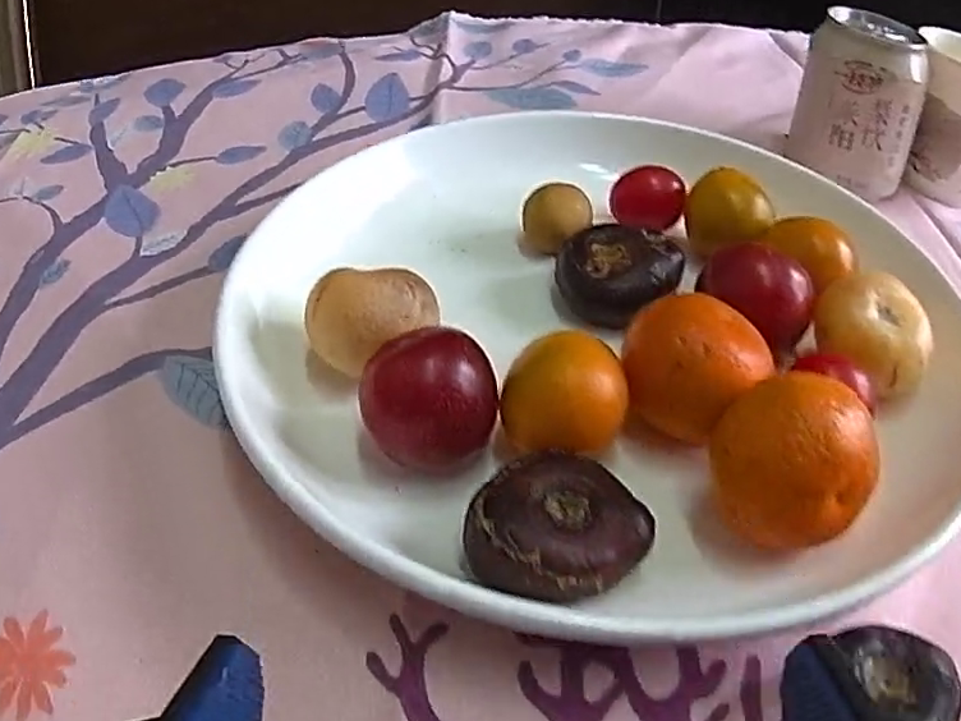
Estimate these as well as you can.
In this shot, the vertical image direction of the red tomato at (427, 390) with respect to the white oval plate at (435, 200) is down.
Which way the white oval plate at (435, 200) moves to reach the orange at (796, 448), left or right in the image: right.
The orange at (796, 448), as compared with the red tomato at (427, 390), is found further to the right in the image.
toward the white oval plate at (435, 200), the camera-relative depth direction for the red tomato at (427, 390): farther
